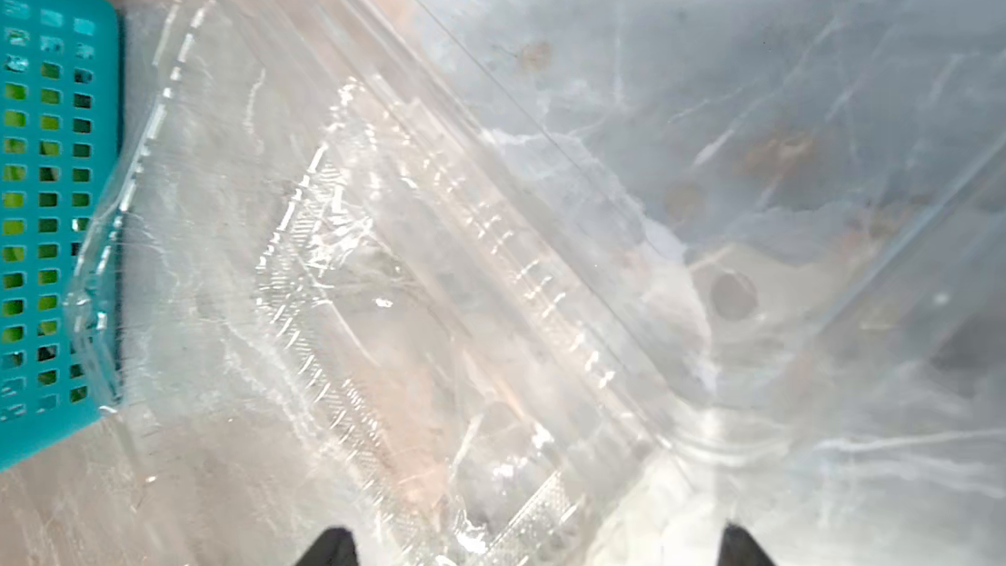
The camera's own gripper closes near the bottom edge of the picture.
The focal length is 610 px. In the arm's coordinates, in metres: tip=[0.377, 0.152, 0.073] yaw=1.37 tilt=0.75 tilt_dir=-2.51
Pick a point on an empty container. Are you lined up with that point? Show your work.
Empty container: pixel (433, 342)
Going straight down, the gripper lands at: (680, 448)
Offset right in the picture: about -0.079 m
Offset up in the picture: about 0.014 m
Picture right, in the arm's axes = (cos(yaw), sin(yaw)) = (cos(1.37), sin(1.37)) = (0.199, 0.980)
Picture up, in the arm's axes = (-sin(yaw), cos(yaw)) = (-0.980, 0.199)
Move = offset right * picture right + offset up * picture up = -0.079 * (0.199, 0.980) + 0.014 * (-0.980, 0.199) = (-0.029, -0.075) m
New position = tip + move = (0.377, 0.152) + (-0.029, -0.075) = (0.348, 0.077) m
Length of the move = sqrt((-0.029)^2 + (-0.075)^2) = 0.080 m
Lined up (within 0.02 m)? 0.080 >= 0.02, so no
